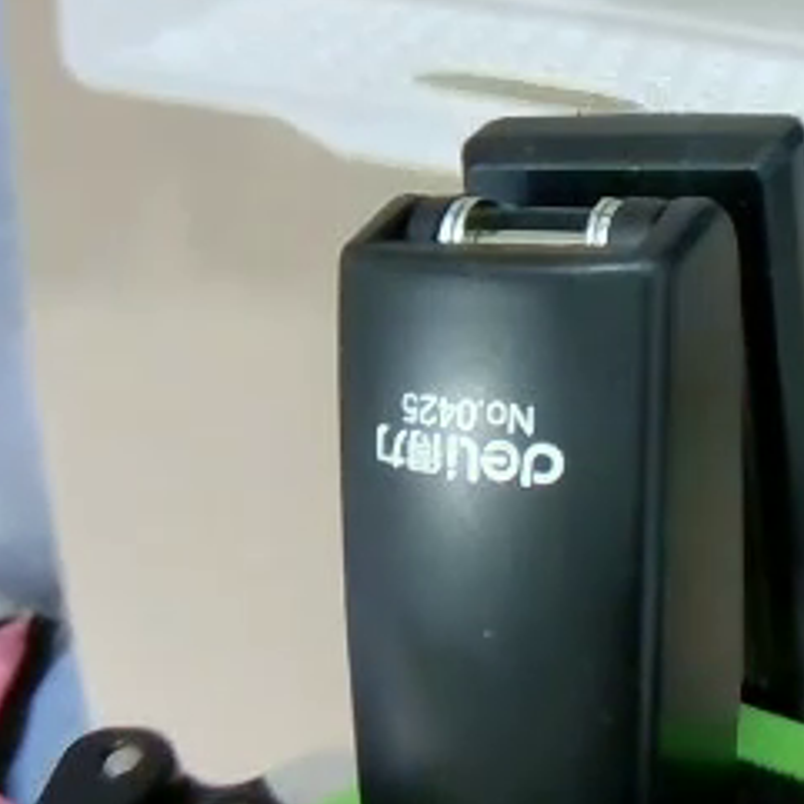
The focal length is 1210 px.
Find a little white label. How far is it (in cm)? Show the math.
Pixel: (455, 435)
Endpoints: (378, 433), (557, 448)
Span in pixels = √((557 − 378)² + (448 − 433)²) = 180 px
Actual span ≈ 1.4 cm
Distance = focal length × actual span ÷ span in pixels = 1210 × 1.4 ÷ 180 = 9.4 cm
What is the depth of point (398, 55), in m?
0.277
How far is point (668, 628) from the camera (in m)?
0.090
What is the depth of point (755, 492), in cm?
11.6
